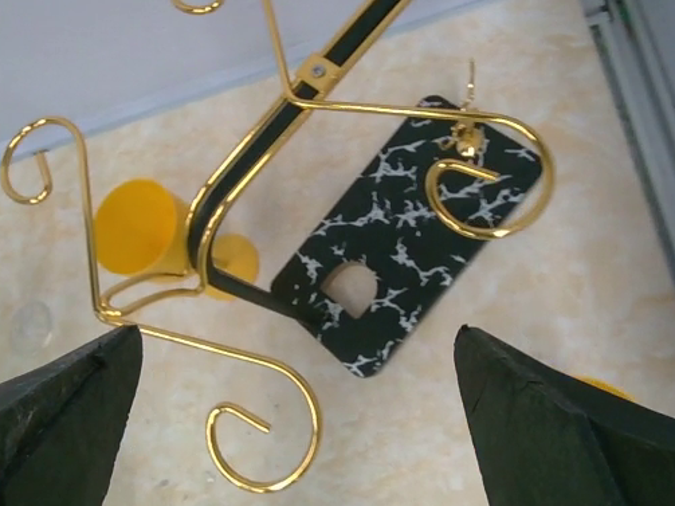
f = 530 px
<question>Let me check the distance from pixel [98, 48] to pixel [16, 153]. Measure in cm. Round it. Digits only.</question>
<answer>25</answer>
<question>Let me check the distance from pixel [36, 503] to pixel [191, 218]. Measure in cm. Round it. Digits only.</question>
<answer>20</answer>
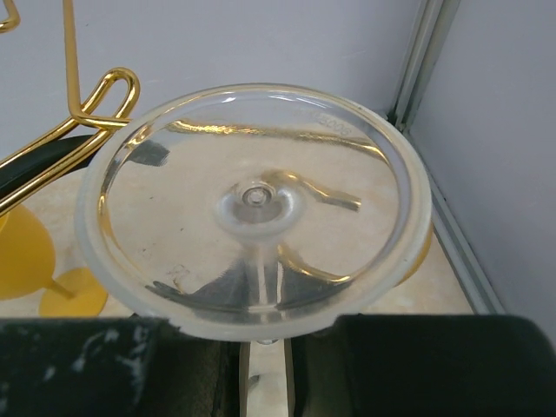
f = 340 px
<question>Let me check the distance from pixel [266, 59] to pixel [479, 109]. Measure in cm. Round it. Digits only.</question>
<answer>27</answer>
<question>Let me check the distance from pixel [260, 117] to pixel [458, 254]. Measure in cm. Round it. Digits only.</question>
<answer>38</answer>
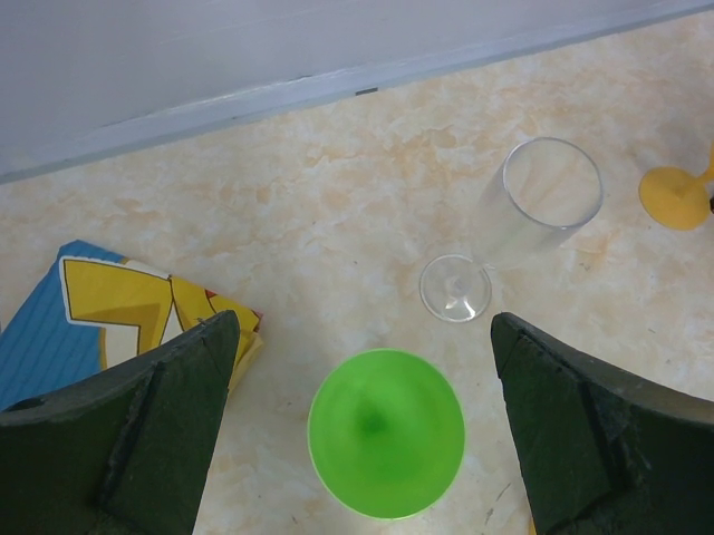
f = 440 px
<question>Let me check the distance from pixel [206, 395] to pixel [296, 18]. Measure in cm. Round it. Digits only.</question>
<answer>40</answer>
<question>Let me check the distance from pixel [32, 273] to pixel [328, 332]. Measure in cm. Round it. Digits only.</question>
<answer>29</answer>
